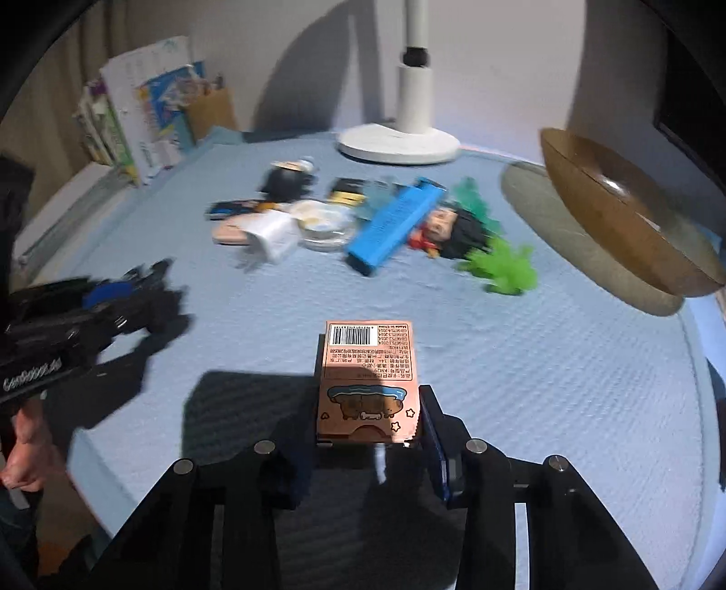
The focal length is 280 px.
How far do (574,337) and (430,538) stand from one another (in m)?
0.148

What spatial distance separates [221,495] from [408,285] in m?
0.153

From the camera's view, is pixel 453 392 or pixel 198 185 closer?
pixel 453 392

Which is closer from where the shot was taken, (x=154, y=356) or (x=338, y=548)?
(x=338, y=548)

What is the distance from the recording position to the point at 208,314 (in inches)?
6.67

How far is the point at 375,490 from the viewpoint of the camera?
109mm

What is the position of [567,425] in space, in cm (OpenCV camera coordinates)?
(11.1, 5.7, 11.7)

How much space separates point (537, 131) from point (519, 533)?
0.479 meters

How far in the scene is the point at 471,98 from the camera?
29.7 centimetres

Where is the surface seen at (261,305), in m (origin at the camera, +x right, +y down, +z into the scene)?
(-0.067, -0.010, 0.172)

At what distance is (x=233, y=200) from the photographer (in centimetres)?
25.6

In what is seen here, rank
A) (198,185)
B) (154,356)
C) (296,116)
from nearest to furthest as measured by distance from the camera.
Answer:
(154,356)
(198,185)
(296,116)

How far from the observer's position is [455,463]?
0.071 meters

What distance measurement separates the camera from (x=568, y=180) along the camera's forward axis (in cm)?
16.5

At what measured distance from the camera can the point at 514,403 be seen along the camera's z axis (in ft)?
0.420

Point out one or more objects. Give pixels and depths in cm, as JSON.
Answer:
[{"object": "pink printed box", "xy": [368, 363], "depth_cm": 11.8}, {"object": "brown holder", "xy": [211, 113], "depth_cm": 35.6}]

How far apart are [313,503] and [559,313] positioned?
0.187 m

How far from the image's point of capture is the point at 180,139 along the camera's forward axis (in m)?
0.382
